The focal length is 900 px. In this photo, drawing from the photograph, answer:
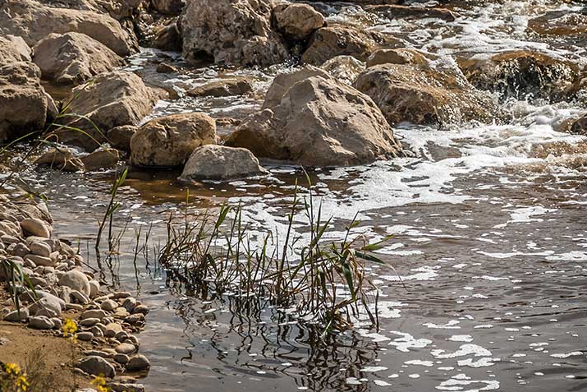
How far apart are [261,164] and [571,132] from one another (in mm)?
3857

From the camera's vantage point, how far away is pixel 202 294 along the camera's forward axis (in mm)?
5850

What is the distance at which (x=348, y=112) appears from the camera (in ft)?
32.1

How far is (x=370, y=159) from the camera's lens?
9580 mm

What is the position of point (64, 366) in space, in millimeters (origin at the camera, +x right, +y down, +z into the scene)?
(-1145, 849, 4449)

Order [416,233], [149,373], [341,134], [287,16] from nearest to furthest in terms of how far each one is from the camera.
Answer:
[149,373], [416,233], [341,134], [287,16]

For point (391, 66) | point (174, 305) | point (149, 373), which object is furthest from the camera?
point (391, 66)

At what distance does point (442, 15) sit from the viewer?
16227 mm

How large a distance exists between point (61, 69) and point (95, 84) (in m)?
1.61

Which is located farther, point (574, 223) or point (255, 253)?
point (574, 223)

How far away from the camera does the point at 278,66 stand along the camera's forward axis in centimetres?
1386

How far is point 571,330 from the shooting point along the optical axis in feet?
17.8

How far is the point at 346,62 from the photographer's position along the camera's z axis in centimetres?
1314

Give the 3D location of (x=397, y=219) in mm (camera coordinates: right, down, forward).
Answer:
(914, 202, 7877)

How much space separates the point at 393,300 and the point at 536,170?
406 centimetres

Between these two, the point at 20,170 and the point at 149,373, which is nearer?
the point at 149,373

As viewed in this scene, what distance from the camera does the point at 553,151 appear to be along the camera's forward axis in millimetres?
10016

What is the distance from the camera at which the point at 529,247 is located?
7006 mm

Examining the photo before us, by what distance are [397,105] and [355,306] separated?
230 inches

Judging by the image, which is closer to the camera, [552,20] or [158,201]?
[158,201]

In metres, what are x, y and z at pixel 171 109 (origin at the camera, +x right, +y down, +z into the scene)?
(-1.55, -1.09, 11.36)

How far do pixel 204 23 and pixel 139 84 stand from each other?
3.55 m

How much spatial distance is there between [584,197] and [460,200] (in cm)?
114
